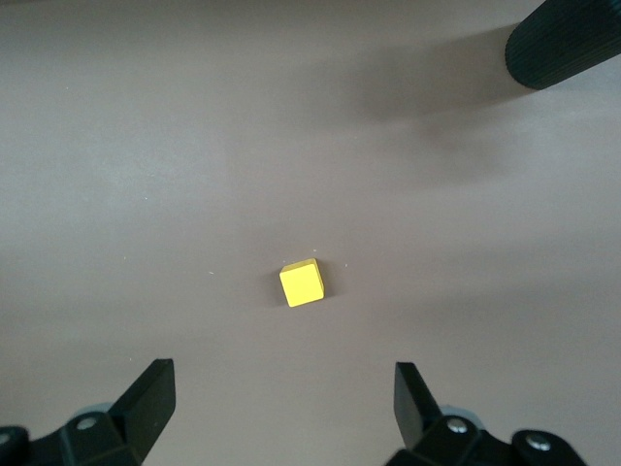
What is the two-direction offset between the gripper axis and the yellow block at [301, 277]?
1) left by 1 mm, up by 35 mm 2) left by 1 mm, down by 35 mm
2)
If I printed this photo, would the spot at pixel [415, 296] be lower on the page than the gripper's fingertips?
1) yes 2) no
2)
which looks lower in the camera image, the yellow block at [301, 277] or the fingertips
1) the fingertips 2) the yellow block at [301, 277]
1)
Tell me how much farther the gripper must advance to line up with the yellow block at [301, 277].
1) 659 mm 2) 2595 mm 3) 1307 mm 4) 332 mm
4)
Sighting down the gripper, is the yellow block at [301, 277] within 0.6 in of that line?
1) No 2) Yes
1)
